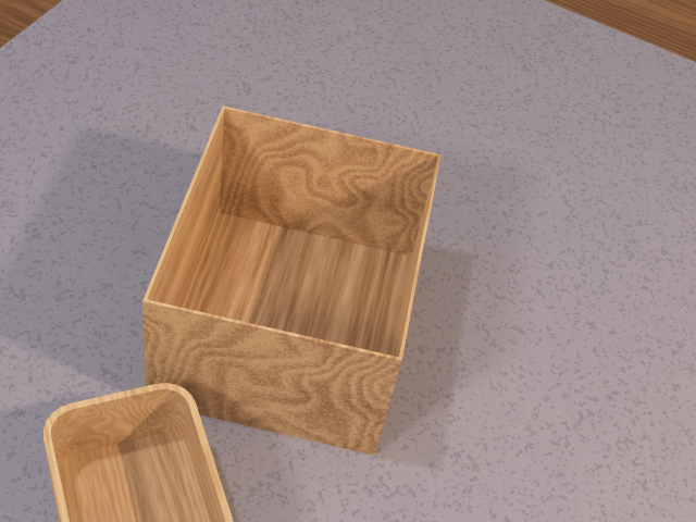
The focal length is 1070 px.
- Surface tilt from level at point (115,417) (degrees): 90
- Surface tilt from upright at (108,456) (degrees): 90
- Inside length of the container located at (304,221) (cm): 18.2
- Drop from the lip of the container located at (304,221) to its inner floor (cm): 11.1
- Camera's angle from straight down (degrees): 41
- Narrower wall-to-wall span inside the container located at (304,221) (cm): 15.7
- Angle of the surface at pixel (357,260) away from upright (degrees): 90
